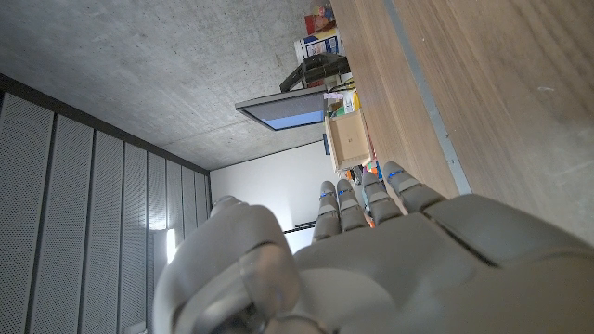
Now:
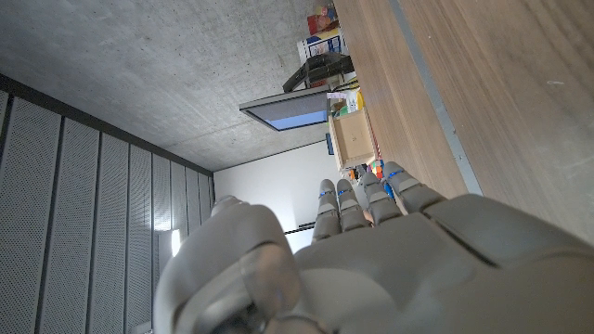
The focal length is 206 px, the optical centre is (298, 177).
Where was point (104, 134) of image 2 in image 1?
[98, 131]
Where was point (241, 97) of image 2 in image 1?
[238, 96]
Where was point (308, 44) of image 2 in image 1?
[305, 44]
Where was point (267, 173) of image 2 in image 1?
[264, 172]
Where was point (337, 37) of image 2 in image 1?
[334, 37]
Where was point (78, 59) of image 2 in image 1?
[71, 56]
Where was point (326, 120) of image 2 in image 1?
[322, 120]
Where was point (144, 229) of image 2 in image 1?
[138, 228]
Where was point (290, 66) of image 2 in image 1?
[288, 65]
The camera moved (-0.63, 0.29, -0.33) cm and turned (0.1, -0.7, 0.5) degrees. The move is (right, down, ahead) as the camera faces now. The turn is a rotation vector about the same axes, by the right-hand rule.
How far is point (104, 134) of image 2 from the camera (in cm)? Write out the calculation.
In image 1: (98, 131)
Lens distortion: small
Without the rotation = (98, 131) rotated by (-0.1, 0.7, -0.5) degrees = (103, 134)
Disparity in x = 103 - 104 = -1 px, too small to triangulate
Depth ≈ 143.4 cm
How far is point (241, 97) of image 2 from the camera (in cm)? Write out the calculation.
In image 1: (238, 96)
Lens distortion: small, but non-square pixels can throw off triangulation
Depth ≈ 150.1 cm
